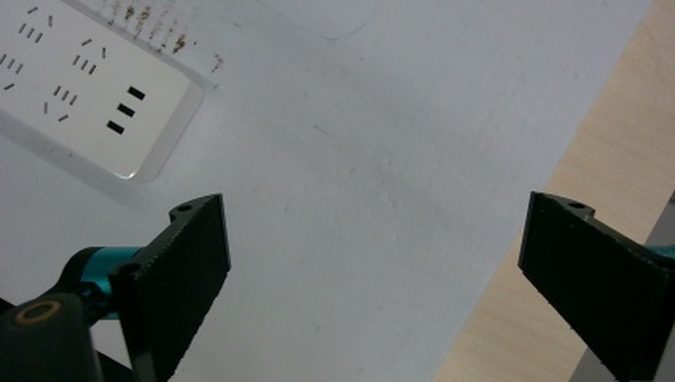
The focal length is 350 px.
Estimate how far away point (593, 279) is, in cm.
7.5
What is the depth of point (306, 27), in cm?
27.3
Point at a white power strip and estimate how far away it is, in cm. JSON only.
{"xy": [89, 91], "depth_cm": 23.7}
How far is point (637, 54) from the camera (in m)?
0.286
